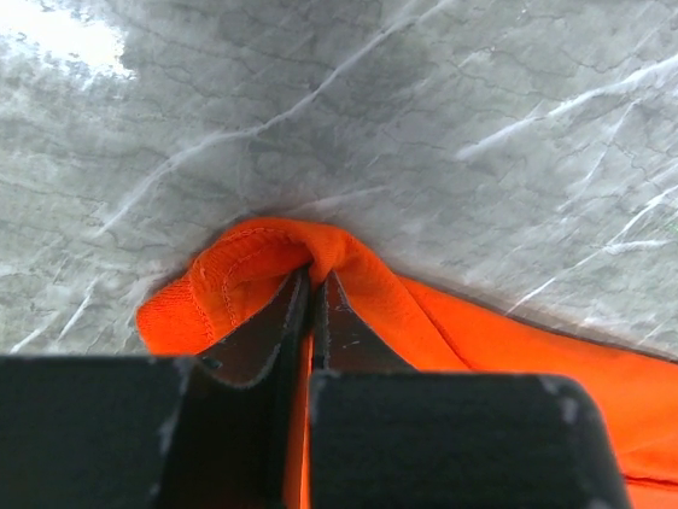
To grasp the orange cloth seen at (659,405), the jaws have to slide right.
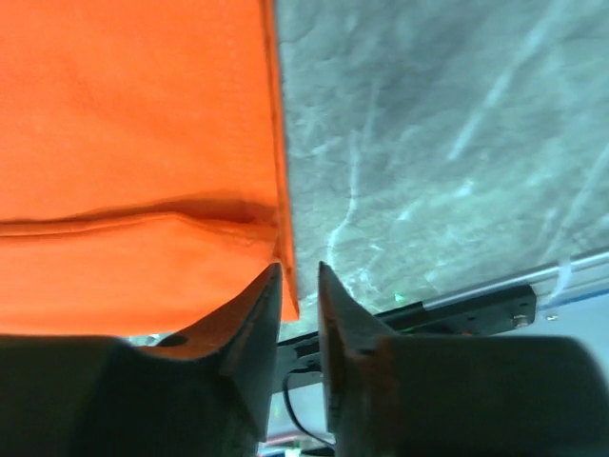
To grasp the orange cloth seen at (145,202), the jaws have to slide left.
